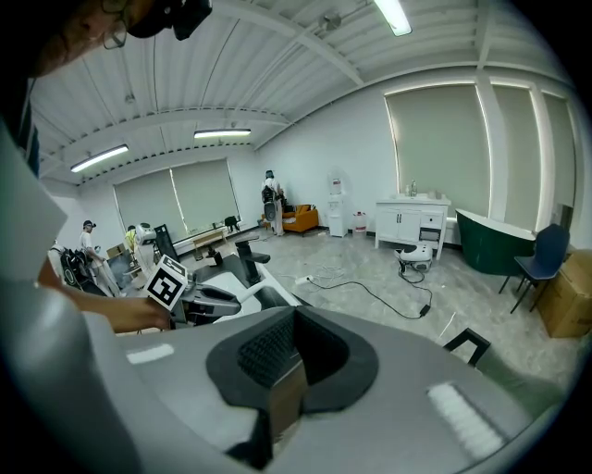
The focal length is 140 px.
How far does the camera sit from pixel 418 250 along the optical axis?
4.692 feet

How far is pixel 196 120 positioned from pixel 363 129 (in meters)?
3.041

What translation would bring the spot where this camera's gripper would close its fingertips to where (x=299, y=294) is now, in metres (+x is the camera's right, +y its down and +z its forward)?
(0.048, 0.623, 1.438)

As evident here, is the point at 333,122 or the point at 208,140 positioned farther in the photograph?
the point at 208,140

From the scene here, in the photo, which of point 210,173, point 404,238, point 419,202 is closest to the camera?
point 419,202

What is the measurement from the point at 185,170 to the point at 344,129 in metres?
4.395

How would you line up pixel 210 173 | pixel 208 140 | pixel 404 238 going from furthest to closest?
pixel 210 173
pixel 208 140
pixel 404 238

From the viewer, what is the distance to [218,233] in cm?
365.6

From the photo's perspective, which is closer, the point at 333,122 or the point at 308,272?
the point at 308,272

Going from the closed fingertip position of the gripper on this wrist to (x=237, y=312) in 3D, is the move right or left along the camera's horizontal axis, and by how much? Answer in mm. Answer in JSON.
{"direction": "left", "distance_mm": 125}

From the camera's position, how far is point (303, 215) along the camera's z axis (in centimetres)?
332.2

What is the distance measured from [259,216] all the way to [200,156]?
9.258ft

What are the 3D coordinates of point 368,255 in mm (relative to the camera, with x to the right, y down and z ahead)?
(1131, 304, 2015)

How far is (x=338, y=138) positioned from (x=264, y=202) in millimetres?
2266

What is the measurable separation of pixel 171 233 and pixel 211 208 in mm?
1459

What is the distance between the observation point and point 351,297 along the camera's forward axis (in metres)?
1.349

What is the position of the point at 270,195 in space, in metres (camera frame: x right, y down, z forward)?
(-0.630, -1.018, 3.396)

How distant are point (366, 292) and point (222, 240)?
14.596 ft

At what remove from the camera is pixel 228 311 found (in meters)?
0.266

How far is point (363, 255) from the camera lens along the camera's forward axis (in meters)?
2.068

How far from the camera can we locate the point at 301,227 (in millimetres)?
3341

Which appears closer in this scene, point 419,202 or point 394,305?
point 394,305

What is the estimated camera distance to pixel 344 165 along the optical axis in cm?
259.8

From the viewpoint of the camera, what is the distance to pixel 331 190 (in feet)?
8.973

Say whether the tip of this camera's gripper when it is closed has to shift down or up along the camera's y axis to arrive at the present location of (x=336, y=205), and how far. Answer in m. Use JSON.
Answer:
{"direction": "up", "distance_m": 0.669}

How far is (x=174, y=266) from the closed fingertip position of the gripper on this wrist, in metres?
0.262

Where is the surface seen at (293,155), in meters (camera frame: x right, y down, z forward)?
(-0.053, -2.159, 3.405)
